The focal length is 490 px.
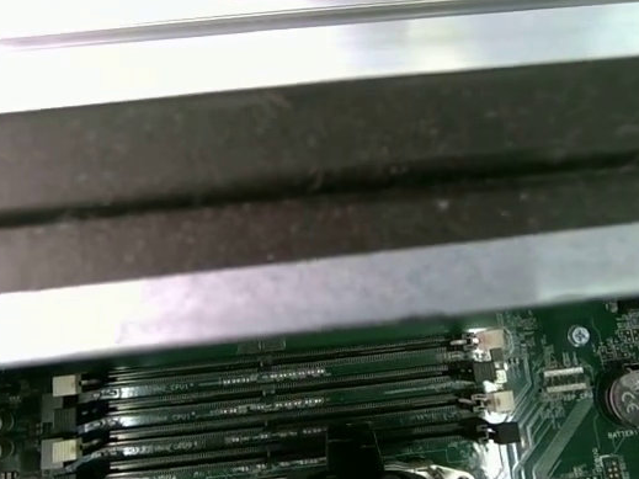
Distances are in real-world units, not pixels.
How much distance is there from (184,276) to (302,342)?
0.147 m

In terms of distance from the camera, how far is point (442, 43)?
234 mm

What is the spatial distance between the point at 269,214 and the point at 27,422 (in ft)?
0.590

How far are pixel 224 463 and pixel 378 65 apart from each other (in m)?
0.182

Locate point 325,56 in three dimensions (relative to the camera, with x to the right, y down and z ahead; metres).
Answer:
(0.003, -0.086, 0.231)

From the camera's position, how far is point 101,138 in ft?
0.114

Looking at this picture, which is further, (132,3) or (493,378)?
(132,3)

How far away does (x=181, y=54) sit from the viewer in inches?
9.02

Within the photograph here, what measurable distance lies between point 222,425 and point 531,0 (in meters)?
0.238

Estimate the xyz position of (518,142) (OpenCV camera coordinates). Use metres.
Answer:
(0.015, -0.007, 0.036)

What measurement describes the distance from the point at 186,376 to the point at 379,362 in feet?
0.229

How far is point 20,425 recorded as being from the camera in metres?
0.169

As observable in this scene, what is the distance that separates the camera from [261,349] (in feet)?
0.579

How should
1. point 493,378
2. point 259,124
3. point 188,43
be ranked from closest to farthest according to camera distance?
point 259,124, point 493,378, point 188,43

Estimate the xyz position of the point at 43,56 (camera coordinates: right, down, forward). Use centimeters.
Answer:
(-12.9, -8.6, 22.8)

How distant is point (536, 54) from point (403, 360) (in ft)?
0.529

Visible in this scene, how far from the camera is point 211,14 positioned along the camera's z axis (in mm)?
233

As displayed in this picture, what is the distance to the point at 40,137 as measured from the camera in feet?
0.114

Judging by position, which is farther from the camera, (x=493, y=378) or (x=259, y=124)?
(x=493, y=378)

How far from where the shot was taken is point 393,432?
170mm

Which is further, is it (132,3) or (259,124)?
(132,3)

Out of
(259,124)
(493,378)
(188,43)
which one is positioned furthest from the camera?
(188,43)

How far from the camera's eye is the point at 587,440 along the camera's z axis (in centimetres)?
17.4
